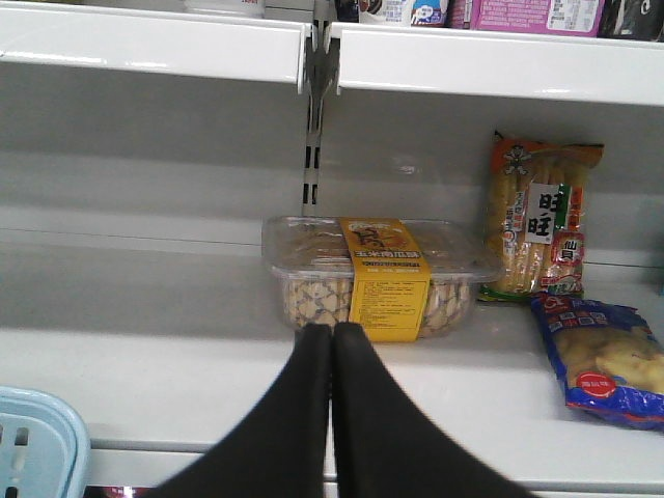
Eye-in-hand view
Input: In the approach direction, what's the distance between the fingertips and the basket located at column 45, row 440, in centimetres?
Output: Around 16.8 centimetres forward.
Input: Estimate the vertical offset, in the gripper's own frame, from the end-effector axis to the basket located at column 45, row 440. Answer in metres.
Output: Go 0.180 metres down.
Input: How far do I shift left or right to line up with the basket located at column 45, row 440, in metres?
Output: Approximately 0.189 metres left.
